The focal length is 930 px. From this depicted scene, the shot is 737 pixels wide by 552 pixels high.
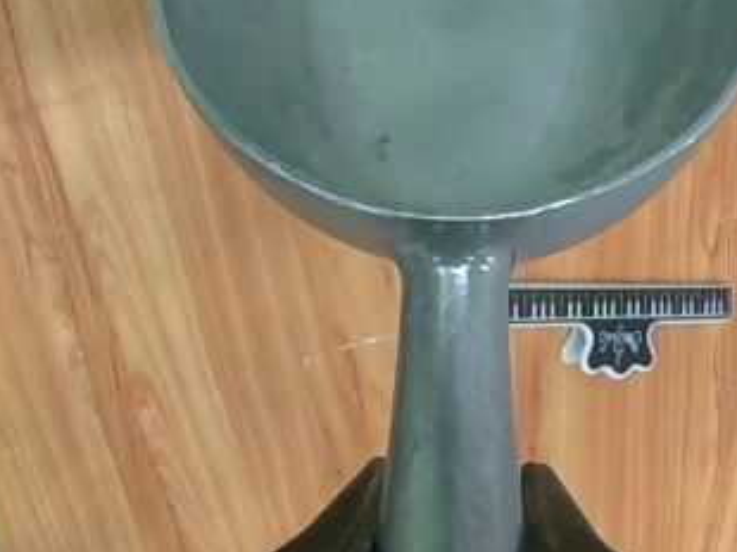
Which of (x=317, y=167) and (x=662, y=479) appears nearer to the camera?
(x=317, y=167)

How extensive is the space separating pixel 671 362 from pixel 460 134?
373 millimetres

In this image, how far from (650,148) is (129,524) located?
1.132ft

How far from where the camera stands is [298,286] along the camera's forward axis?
0.399 metres

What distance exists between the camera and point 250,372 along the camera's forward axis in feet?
1.337

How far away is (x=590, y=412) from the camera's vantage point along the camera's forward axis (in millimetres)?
482

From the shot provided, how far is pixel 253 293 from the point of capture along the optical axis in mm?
395

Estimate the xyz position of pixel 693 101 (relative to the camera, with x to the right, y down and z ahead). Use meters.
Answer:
(0.045, -0.024, 0.126)

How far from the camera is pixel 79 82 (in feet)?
1.129

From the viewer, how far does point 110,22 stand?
340 mm

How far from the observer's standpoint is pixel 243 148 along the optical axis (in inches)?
4.63

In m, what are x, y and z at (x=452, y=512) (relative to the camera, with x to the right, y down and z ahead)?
(0.009, 0.027, 0.102)

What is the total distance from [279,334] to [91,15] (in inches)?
5.60

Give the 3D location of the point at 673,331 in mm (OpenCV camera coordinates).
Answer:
(163, 29, 479)

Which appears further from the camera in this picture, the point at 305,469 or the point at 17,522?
the point at 305,469

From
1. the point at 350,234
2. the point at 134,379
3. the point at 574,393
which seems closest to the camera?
the point at 350,234

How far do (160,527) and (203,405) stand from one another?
63mm

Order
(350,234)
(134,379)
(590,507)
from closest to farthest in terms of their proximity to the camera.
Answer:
(350,234), (134,379), (590,507)

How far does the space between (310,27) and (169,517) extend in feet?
1.040

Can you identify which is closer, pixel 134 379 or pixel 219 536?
pixel 134 379

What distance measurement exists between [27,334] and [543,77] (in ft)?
0.901

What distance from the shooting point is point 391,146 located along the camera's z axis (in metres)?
0.152

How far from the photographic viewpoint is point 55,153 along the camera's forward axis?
13.79 inches
